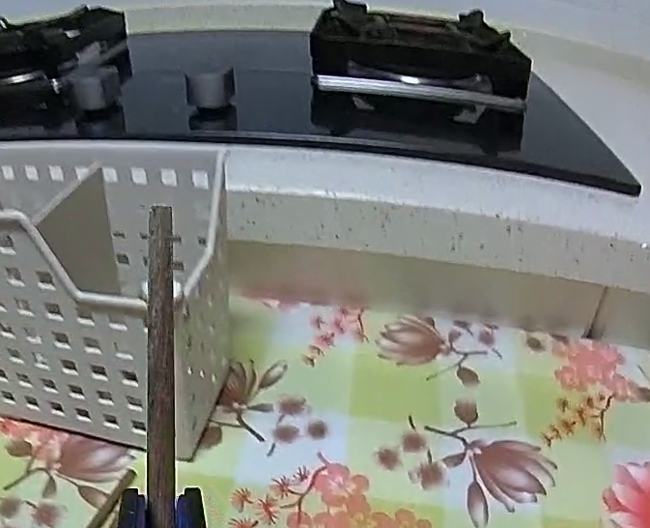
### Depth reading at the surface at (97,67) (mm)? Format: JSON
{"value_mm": 637}

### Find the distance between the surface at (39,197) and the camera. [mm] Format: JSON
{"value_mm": 310}

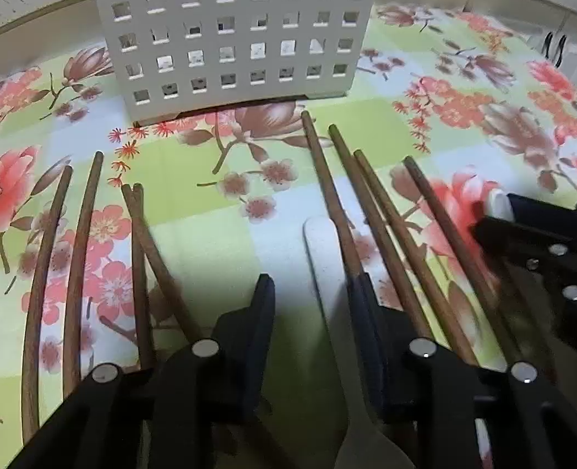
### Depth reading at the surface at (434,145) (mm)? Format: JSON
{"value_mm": 191}

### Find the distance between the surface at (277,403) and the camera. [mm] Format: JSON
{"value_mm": 117}

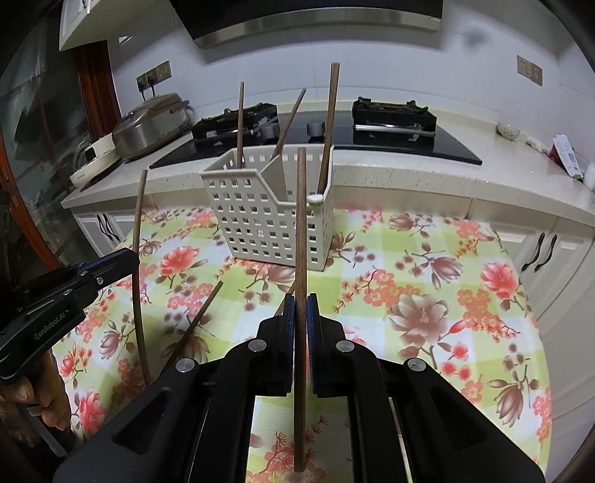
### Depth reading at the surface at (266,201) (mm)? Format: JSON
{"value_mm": 249}

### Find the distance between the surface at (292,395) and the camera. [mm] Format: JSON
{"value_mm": 188}

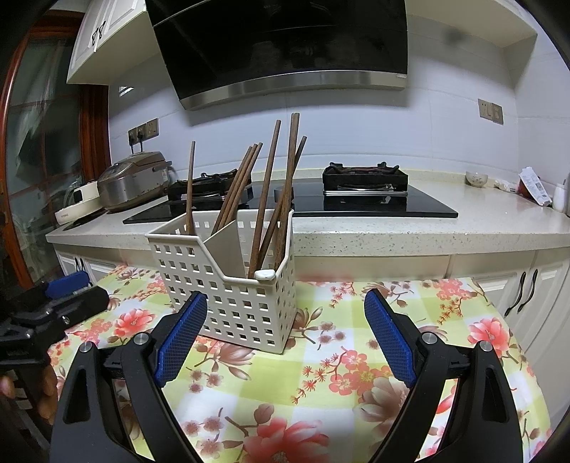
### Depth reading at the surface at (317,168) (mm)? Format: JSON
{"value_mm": 849}

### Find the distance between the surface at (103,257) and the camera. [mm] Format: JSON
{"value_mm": 493}

